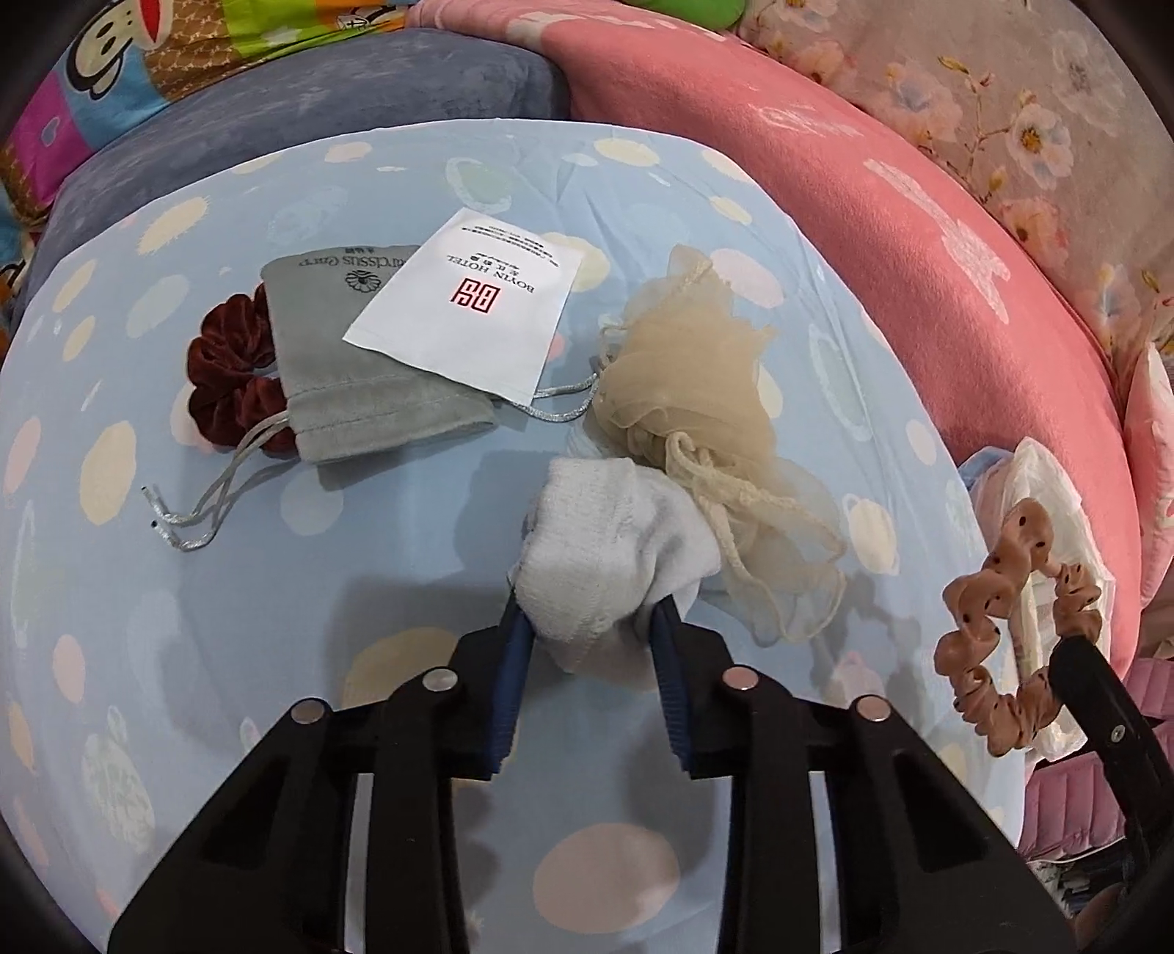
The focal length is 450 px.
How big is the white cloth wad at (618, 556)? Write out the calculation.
True span: about 5.8 cm
Endpoints: (572, 673), (653, 469)
Span in the image = sqrt((653 - 572)^2 + (673 - 469)^2) = 219 px
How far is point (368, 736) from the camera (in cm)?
6.5
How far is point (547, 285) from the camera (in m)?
0.178
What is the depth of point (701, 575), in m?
0.115
